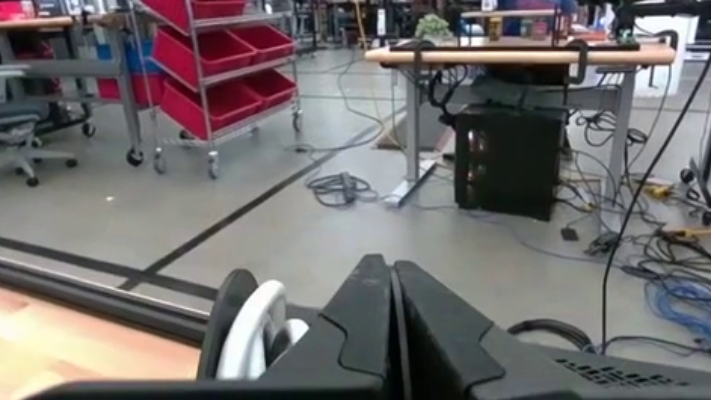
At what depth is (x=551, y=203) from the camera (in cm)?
228.5

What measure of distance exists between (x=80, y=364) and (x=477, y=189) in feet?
7.17

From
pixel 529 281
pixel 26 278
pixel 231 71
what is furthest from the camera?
pixel 231 71

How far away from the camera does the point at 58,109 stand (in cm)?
375.0

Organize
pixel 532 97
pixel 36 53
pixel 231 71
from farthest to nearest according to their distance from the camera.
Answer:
pixel 36 53 → pixel 231 71 → pixel 532 97

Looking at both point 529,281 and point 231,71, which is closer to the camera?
point 529,281

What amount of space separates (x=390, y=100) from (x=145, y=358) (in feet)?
13.52

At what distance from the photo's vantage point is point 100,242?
225.9 centimetres

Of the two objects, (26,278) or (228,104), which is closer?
(26,278)

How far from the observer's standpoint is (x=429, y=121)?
9.606 feet

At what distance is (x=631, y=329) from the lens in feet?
5.08

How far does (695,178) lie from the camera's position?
2.43m

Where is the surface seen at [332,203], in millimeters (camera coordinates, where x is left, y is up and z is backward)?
(122, -15, -2581)

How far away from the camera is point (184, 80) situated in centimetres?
289.7

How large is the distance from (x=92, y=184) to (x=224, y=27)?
1283mm

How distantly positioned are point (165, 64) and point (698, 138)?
3.31 m

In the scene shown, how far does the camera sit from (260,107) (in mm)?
3354

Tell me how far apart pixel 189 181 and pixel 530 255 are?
78.92 inches

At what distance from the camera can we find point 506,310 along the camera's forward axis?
1.67m

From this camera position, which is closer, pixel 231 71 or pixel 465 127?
pixel 465 127

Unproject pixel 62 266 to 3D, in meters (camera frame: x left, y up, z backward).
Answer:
(1.265, -0.286, -2.064)

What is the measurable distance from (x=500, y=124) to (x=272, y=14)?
1932mm

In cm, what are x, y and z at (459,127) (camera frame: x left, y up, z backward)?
(-49.4, 34.6, -233.1)
